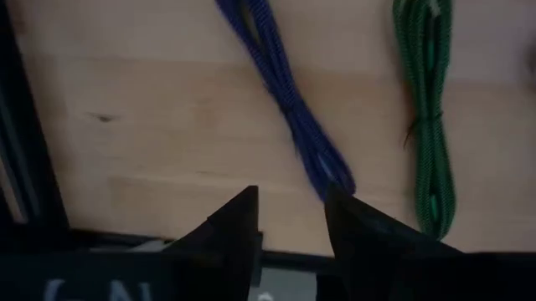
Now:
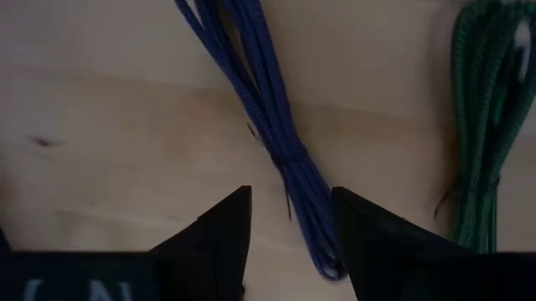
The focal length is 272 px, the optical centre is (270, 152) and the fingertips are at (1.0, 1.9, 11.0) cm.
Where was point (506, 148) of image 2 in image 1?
[440, 83]
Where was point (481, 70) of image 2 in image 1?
[413, 28]
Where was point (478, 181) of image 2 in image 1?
[427, 114]
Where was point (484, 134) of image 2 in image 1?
[423, 73]
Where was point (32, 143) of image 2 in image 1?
[94, 119]
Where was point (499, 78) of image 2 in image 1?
[426, 33]
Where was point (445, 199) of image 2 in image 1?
[408, 135]
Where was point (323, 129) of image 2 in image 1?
[315, 86]
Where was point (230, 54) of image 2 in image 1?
[247, 33]
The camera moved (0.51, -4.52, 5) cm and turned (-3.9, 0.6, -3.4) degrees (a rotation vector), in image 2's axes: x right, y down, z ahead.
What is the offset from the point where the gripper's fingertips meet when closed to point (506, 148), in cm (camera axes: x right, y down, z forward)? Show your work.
In image 1: (440, 83)
Lens distortion: small
Corrected for the turn = (440, 83) rotated by (3.9, -0.6, 3.4) degrees = (444, 74)
Disparity in y = 74 - 148 = -74 px
Pixels from centre = 74 - 152 = -78 px
Depth = (focal length · move down - pixels from centre · move ahead) / disparity = (272 · (-4.52) - (-78) · 5) / (-74) = (-1229.44 - (-390)) / (-74) = -839.44 / (-74) = 11.3 cm
Right of the camera ≈ 10.0 cm
Down from the camera ≈ -0.2 cm
Offset = (right, down, depth) - fingertips = (10.0, -0.2, 11.3) - (1.0, 1.9, 11.0) = (9.0, -2.1, 0.3) cm
Would the fingertips close on that exact spot? no
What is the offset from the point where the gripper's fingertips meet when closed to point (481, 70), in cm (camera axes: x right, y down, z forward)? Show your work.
In image 1: (413, 28)
Lens distortion: small
Corrected for the turn = (413, 28) rotated by (3.9, -0.6, 3.4) degrees = (422, 15)
Disparity in x = 422 - 481 = -59 px
Pixels from centre = 422 - 270 = 152 px
Depth = (focal length · move right - pixels from centre · move ahead) / disparity = (272 · 0.51 - 152 · 5) / (-59) = (138.72 - 760) / (-59) = -621.28 / (-59) = 10.5 cm
Right of the camera ≈ 8.3 cm
Down from the camera ≈ -3.2 cm
Offset = (right, down, depth) - fingertips = (8.3, -3.2, 10.5) - (1.0, 1.9, 11.0) = (7.3, -5.1, -0.5) cm
Would the fingertips close on that exact spot? no
